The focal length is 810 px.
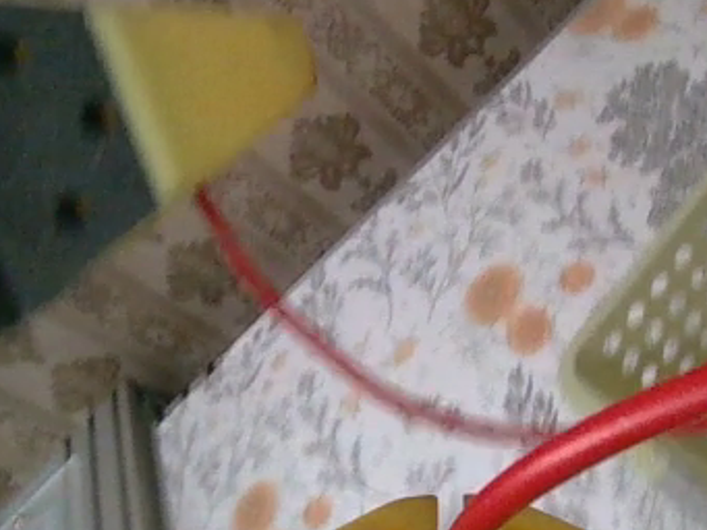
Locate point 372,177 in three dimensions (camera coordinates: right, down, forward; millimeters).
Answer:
(17, -73, 669)

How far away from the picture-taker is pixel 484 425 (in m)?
0.427

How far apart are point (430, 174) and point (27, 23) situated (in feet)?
1.465

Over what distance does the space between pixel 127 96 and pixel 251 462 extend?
0.434 m

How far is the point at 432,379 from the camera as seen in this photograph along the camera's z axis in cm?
46.9

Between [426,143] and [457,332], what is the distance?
0.237 m

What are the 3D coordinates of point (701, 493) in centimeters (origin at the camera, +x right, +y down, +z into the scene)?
(10.9, 7.2, 24.6)

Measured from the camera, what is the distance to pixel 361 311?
54.3 centimetres

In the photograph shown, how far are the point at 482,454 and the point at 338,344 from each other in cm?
15.3

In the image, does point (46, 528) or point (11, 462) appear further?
point (11, 462)

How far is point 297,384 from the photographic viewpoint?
55.1 cm

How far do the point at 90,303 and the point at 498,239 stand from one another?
34.3 centimetres

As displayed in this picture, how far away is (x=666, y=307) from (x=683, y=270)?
0.017m

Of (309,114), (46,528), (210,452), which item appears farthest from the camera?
(46,528)

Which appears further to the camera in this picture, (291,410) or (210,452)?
(210,452)

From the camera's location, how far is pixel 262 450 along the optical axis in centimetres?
54.3

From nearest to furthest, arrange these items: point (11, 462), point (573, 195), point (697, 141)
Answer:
point (697, 141) → point (573, 195) → point (11, 462)

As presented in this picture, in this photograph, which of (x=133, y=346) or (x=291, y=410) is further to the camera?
(x=133, y=346)

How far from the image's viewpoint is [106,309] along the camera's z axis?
66.8 centimetres

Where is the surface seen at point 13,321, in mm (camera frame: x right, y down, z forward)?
(-61, 10, 155)

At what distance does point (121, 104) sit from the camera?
0.139 metres

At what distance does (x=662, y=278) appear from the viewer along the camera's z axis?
312mm

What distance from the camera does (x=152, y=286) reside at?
668 mm
